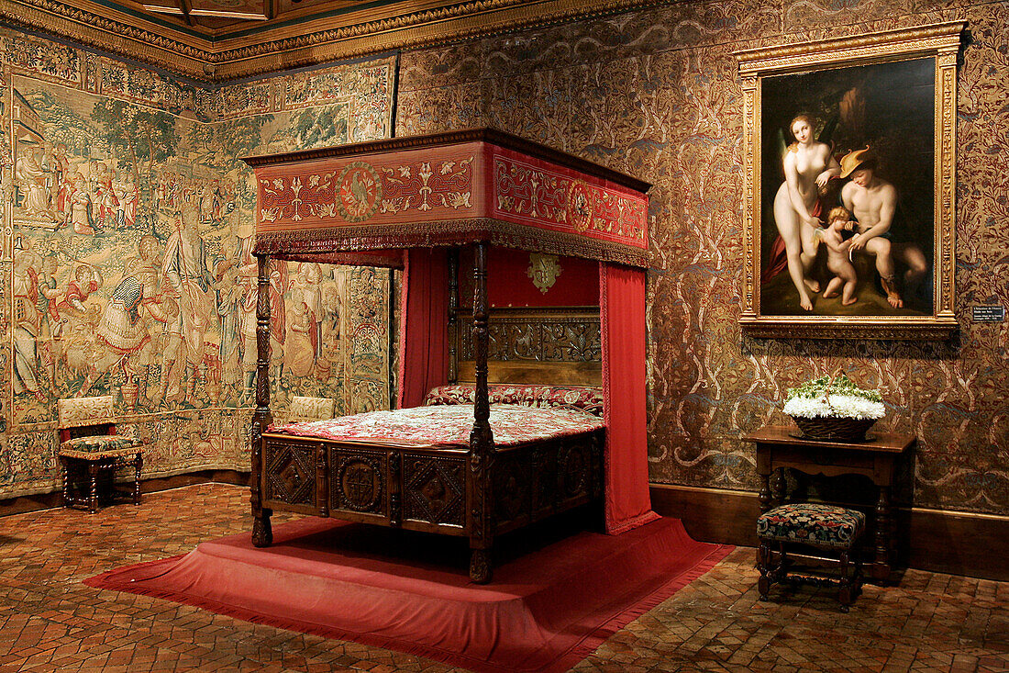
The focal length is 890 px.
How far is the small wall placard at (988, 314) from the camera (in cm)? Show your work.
Opposite edges: (972, 313), (1004, 312)
Real size ≈ 21.9 cm
Size in pixels = √((1004 − 972)² + (313 − 312)²) = 32 px
Depth = focal length × real size ÷ size in pixels = 890 × 21.9 ÷ 32 = 609.1 cm
